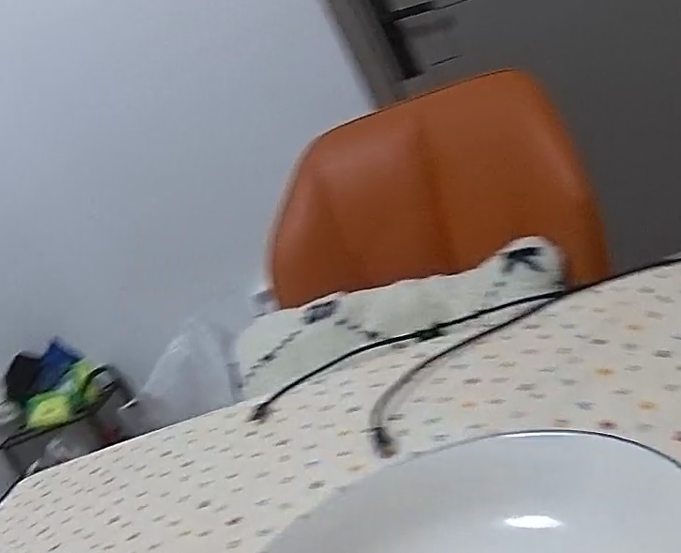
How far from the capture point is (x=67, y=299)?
1961 mm

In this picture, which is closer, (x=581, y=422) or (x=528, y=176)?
(x=581, y=422)

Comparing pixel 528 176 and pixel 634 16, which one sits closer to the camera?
pixel 528 176

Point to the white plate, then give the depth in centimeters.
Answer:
(622, 485), 24.5 centimeters

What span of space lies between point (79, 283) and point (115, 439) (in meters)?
0.465

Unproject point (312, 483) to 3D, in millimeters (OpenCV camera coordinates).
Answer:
(-17, 123, 406)

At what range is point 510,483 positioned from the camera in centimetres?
28.3

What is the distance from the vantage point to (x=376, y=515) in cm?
29.6

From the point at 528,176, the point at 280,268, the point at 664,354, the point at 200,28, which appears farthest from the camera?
the point at 200,28

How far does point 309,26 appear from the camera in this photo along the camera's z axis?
5.302 ft

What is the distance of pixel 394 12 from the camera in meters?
1.560

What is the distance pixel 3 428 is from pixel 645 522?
2057mm

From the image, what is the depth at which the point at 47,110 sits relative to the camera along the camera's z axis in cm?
177.9

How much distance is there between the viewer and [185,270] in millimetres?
1871

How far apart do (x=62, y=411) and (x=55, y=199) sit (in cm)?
59.9

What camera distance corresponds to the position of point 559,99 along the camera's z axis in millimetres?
1562

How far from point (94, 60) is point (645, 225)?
144.8cm

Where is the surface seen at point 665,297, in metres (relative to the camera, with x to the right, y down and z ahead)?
(0.215, 0.006, 0.433)
